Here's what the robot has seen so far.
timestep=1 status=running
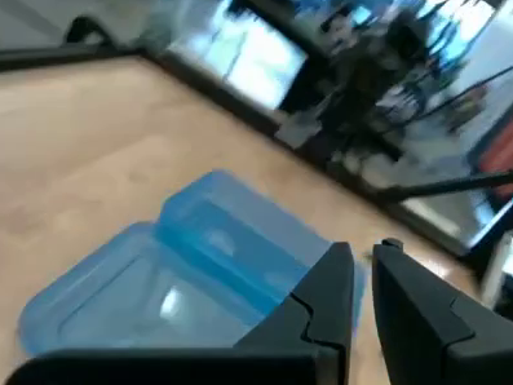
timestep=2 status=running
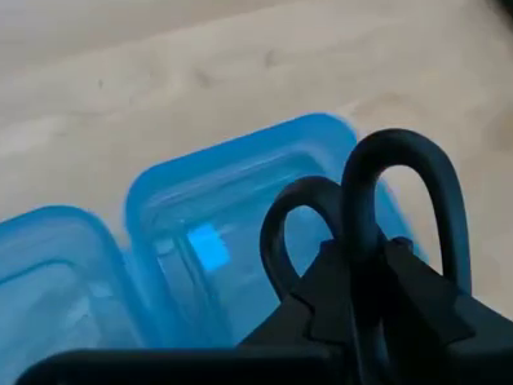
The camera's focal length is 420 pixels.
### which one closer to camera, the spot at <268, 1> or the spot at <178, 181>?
spot at <178, 181>

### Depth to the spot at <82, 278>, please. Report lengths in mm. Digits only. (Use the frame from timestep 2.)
216

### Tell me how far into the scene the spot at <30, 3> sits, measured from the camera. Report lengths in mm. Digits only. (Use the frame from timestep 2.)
254

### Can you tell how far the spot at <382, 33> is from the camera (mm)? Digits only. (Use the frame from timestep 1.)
571

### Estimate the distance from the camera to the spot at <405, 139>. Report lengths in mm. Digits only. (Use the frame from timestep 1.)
1044

